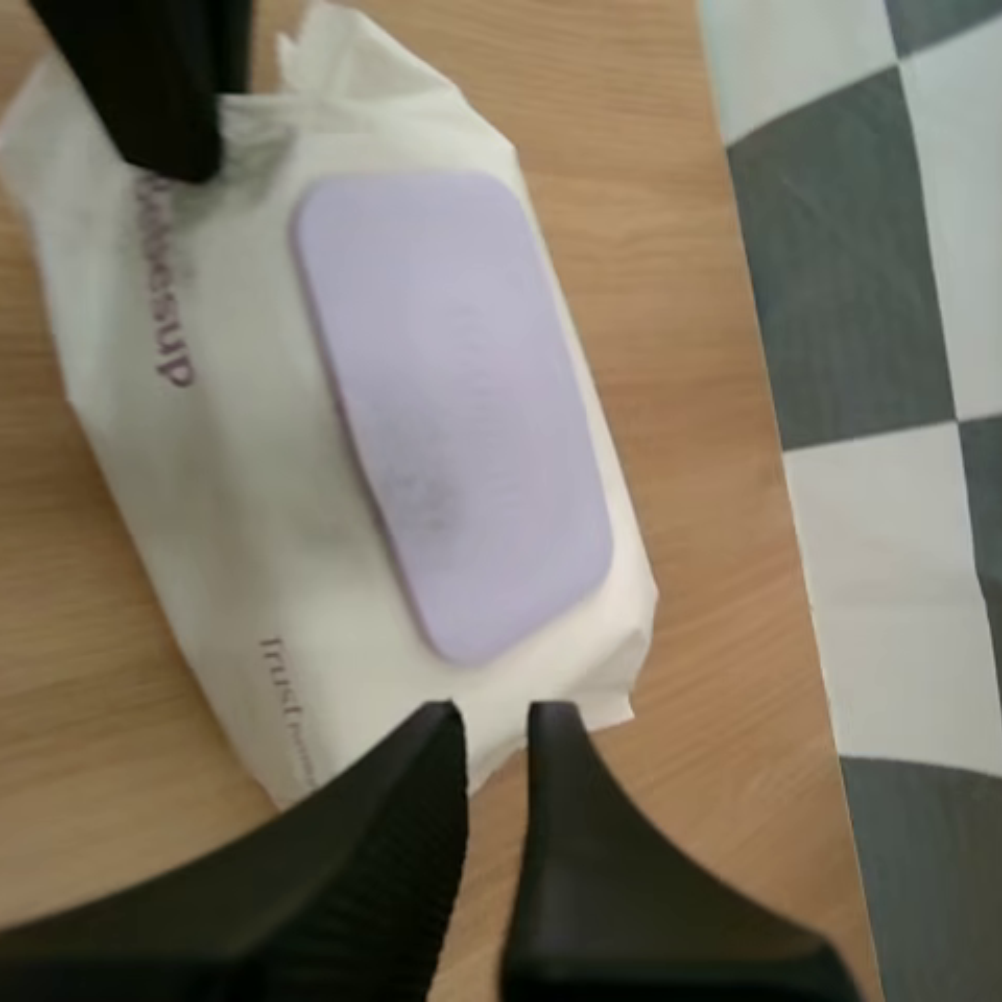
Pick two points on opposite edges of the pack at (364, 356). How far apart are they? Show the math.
Actual span ≈ 12.0 cm
Edge pixels: (94, 449), (560, 290)
Span in pixels = √((560 − 94)² + (449 − 290)²) = 492 px
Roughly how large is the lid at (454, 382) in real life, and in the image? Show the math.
Actual span ≈ 11.5 cm
Edge pixels: (395, 174), (527, 636)
Span in pixels = √((527 − 395)² + (636 − 174)²) = 480 px
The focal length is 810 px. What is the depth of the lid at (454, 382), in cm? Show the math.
Depth = focal length × actual span / span in pixels = 810 × 11.5 / 480 = 19.4 cm
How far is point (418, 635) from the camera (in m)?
0.186
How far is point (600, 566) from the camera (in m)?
0.221
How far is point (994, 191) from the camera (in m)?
0.320
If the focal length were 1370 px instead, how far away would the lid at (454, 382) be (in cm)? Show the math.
Depth = focal length × actual span / span in pixels = 1370 × 11.5 / 480 = 32.8 cm
